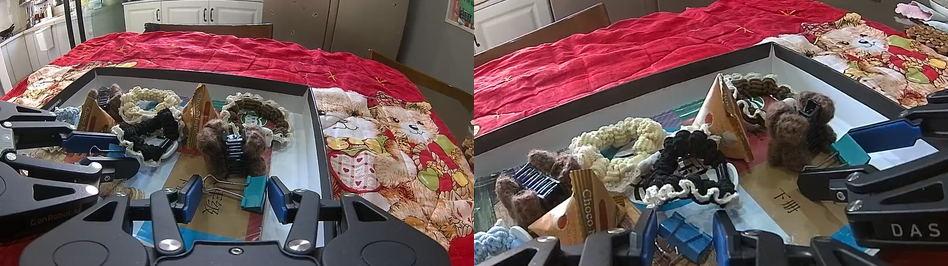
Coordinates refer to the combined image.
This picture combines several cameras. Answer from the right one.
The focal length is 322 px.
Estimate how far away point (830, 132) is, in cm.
19.9
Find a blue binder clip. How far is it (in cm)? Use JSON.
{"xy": [684, 238], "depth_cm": 15.6}
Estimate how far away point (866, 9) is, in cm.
57.8
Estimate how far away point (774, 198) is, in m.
0.185
